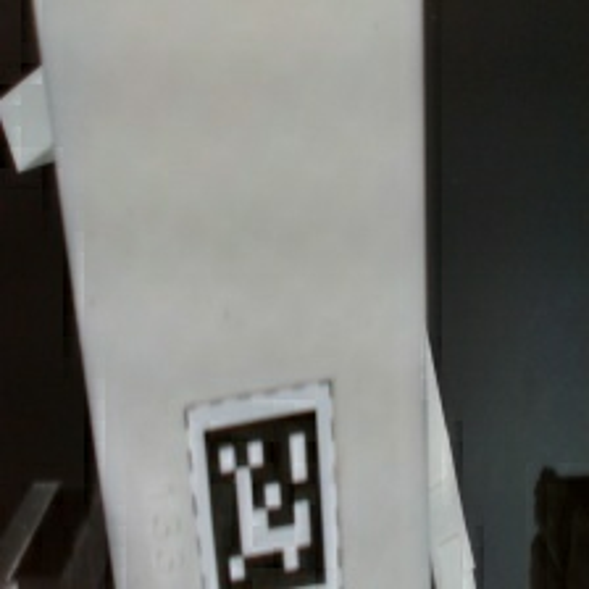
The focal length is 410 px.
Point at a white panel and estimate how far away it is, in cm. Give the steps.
Pixel: (251, 237)
Opposite edges: (74, 295), (424, 293)
Apparent size = √((424 − 74)² + (295 − 293)²) = 350 px
Real size ≈ 5.6 cm
Depth = focal length × real size ÷ apparent size = 410 × 5.6 ÷ 350 = 6.6 cm
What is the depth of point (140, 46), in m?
0.061
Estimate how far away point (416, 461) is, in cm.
7.0
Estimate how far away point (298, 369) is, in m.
0.068
